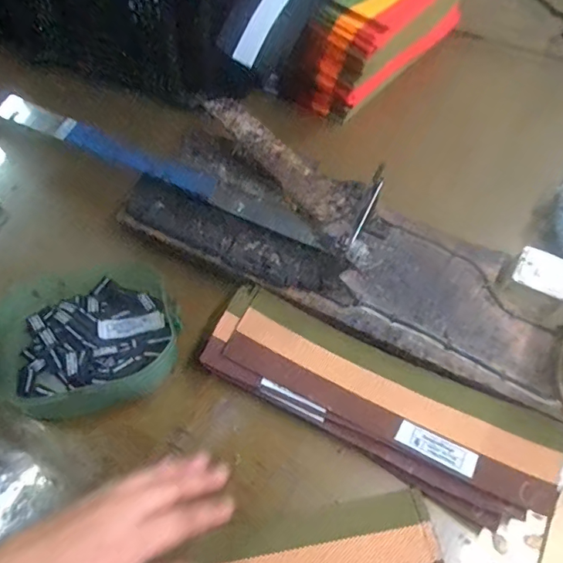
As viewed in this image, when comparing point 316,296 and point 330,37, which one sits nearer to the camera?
point 316,296

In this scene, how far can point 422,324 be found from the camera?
16.91 inches

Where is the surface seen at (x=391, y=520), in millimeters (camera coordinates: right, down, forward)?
(84, 184, 357)

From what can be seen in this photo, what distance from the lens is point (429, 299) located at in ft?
1.479

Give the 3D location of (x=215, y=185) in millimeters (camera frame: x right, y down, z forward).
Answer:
(-70, -98, 489)

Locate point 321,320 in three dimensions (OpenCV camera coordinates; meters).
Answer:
(0.036, 0.036, 0.435)

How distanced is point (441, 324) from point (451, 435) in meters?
0.100

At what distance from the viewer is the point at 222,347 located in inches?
16.20

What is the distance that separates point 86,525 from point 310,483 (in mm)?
177

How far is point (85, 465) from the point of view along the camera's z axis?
1.296ft

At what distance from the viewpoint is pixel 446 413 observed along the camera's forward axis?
0.388 meters

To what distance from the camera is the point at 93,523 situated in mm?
270

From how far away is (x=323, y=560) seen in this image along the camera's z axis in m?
0.334

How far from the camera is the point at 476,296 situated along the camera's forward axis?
1.486ft

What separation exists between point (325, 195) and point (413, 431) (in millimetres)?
221

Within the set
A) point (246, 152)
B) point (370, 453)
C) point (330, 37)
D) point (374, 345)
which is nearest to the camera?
point (370, 453)

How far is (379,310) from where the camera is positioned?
0.435m

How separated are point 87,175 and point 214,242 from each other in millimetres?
215

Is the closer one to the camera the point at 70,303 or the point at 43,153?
the point at 70,303

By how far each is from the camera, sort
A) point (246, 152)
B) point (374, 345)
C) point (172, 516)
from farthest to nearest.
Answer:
point (246, 152) → point (374, 345) → point (172, 516)

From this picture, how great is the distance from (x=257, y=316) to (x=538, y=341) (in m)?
0.246

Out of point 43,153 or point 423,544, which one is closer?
point 423,544

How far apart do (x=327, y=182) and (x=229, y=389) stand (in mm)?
226
